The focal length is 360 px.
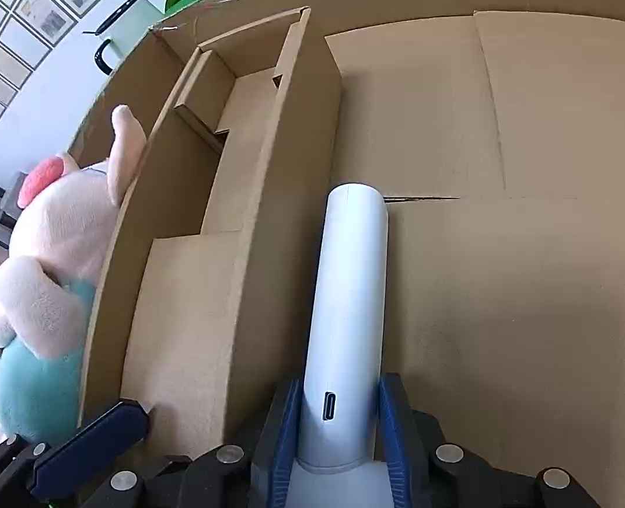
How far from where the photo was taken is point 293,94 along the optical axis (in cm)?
13.9

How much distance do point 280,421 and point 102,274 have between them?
0.330 feet

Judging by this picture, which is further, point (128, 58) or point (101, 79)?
point (101, 79)

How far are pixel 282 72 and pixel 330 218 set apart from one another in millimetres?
69

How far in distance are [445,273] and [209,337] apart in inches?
3.73

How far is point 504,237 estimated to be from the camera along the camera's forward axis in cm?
13.3

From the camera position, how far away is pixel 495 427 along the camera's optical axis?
0.107 m

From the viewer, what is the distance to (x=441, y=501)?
61mm

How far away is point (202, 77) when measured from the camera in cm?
17.8

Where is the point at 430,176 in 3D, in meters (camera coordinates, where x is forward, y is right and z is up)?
(0.160, 0.055, 0.037)

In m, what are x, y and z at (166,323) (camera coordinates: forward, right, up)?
(0.131, -0.057, -0.026)

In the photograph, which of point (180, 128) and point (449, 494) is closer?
point (449, 494)

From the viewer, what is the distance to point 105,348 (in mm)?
130

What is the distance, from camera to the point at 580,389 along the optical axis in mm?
98

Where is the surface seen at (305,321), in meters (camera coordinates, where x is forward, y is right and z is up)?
(0.137, -0.003, -0.026)

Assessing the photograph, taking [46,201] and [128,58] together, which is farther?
[128,58]

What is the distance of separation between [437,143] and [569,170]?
0.216 ft

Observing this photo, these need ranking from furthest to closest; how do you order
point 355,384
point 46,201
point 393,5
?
point 393,5, point 46,201, point 355,384

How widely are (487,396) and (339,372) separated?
5.9cm

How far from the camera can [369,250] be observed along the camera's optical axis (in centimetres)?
12.4

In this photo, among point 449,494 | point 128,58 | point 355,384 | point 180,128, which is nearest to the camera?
point 449,494

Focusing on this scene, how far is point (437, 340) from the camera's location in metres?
0.130

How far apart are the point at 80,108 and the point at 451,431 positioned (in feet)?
6.444
